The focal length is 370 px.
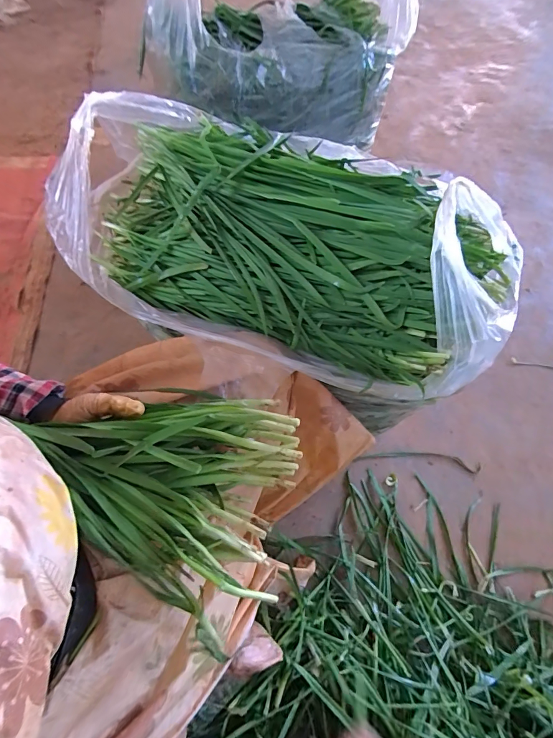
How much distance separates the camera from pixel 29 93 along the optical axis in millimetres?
1522

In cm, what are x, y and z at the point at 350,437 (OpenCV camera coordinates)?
(11.4, 10.5, 56.5)

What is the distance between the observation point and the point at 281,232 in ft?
1.560

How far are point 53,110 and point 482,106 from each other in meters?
1.912

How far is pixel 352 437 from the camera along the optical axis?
567mm

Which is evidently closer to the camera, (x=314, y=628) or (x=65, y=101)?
(x=314, y=628)

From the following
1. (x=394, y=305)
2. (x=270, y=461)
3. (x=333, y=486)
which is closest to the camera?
(x=270, y=461)

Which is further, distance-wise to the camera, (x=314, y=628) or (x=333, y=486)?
(x=333, y=486)

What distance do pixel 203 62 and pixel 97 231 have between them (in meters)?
0.446

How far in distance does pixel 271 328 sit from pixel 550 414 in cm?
82.7

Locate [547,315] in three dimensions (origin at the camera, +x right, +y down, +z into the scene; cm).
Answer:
(78.9, -15.7, 107.7)

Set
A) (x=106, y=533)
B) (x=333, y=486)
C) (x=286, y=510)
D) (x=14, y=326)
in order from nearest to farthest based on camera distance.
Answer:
1. (x=106, y=533)
2. (x=286, y=510)
3. (x=333, y=486)
4. (x=14, y=326)

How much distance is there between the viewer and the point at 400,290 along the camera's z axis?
0.433m

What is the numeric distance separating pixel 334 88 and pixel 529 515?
3.239 ft

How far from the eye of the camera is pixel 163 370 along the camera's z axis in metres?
0.459

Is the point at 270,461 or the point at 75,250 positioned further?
the point at 75,250

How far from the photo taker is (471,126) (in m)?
1.723

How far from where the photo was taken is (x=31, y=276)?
3.342ft

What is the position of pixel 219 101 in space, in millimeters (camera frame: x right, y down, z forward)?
(-107, -502, 697)

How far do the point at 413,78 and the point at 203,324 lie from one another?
2345 millimetres

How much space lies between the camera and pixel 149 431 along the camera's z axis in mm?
324

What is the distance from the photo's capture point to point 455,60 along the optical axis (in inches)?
83.13

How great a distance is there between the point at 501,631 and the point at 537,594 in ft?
0.339
